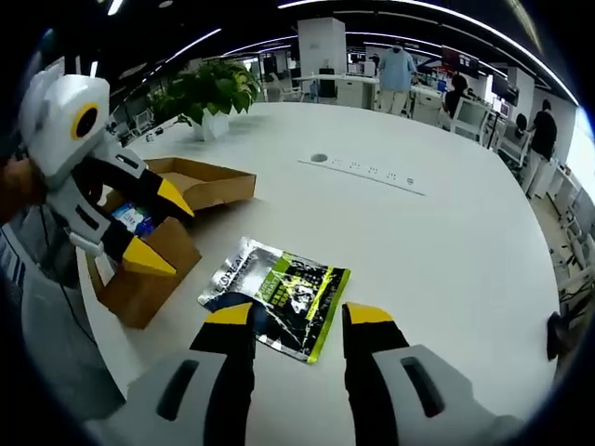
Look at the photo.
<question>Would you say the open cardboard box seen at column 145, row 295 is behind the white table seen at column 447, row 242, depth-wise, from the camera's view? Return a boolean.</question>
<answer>False</answer>
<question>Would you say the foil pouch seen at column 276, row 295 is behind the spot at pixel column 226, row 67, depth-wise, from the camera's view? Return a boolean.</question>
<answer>False</answer>
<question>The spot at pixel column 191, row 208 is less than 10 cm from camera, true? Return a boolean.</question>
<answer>False</answer>
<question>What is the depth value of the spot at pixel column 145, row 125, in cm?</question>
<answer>Looks like 344.8 cm.</answer>
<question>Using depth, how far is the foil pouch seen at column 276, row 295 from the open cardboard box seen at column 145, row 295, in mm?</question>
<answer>I'd say 173 mm.</answer>
